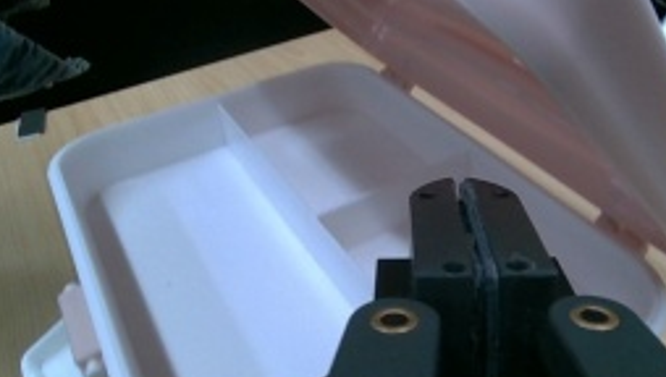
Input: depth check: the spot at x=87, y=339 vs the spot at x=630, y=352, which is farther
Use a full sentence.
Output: Between the spot at x=87, y=339 and the spot at x=630, y=352, the one lying at greater depth is the spot at x=87, y=339.
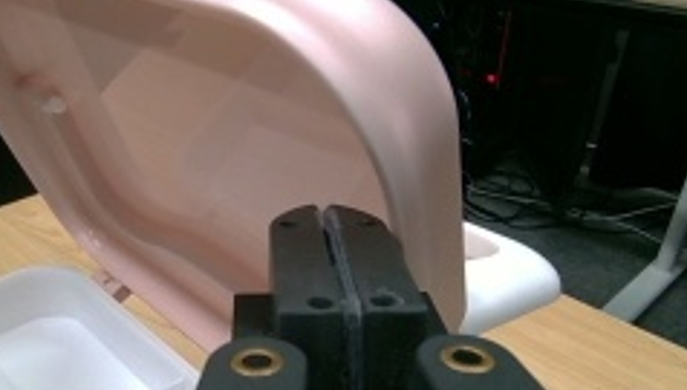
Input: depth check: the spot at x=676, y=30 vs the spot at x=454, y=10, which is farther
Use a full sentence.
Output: Between the spot at x=676, y=30 and the spot at x=454, y=10, the one lying at greater depth is the spot at x=454, y=10.
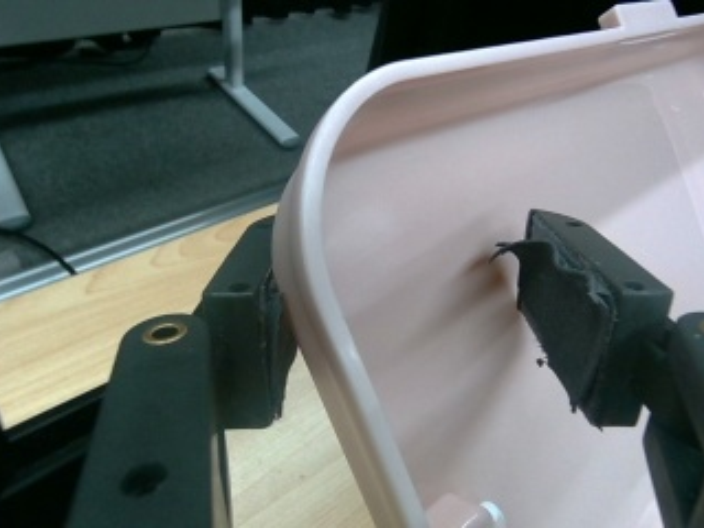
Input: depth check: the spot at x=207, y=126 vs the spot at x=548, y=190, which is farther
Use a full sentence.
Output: Between the spot at x=207, y=126 and the spot at x=548, y=190, the one lying at greater depth is the spot at x=207, y=126.
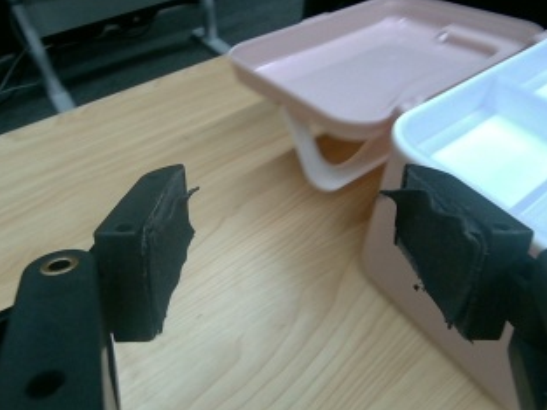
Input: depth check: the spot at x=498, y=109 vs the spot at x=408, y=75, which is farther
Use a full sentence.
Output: Between the spot at x=498, y=109 and the spot at x=408, y=75, the one lying at greater depth is the spot at x=408, y=75.
